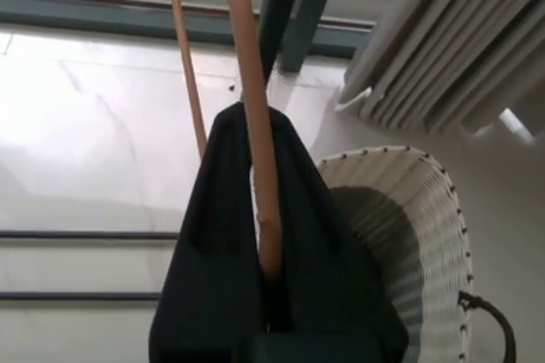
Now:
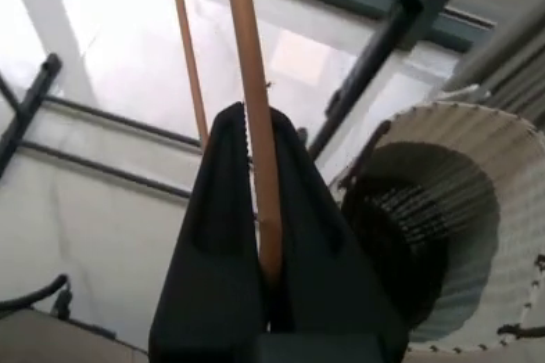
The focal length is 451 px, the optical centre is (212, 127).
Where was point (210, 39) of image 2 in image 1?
[95, 115]
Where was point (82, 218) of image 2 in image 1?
[4, 359]
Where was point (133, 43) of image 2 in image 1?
[14, 143]
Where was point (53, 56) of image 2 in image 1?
out of view
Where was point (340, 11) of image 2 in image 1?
[221, 48]
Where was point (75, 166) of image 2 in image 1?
out of view
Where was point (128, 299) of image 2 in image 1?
out of view
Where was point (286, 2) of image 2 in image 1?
[164, 52]
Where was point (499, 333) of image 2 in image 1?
out of view
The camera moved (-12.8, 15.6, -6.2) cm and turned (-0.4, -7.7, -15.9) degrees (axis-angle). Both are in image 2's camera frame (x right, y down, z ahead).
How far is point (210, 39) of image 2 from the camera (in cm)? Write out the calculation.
In image 1: (95, 115)
Lens distortion: small
With the camera's turn undone = (95, 115) rotated by (0.4, 7.7, 15.9) degrees = (165, 90)
Disparity in y = 90 - 39 = 51 px
Pixels from centre = 90 - 127 = -37 px
Depth = (focal length * move down - pixels from centre * move ahead) / disparity = (451 * 15.6 - (-37) * (-6.2)) / 51 = (7035.6 - 229.4) / 51 = 6806.2 / 51 = 133.5 cm
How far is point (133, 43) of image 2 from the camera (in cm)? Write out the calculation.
In image 1: (14, 143)
Lens distortion: small
With the camera's turn undone = (14, 143) rotated by (0.4, 7.7, 15.9) degrees = (85, 95)
Disparity in y = 95 - 43 = 52 px
Pixels from centre = 95 - 127 = -32 px
Depth = (focal length * move down - pixels from centre * move ahead) / disparity = (451 * 15.6 - (-32) * (-6.2)) / 52 = (7035.6 - 198.4) / 52 = 6837.2 / 52 = 131.5 cm
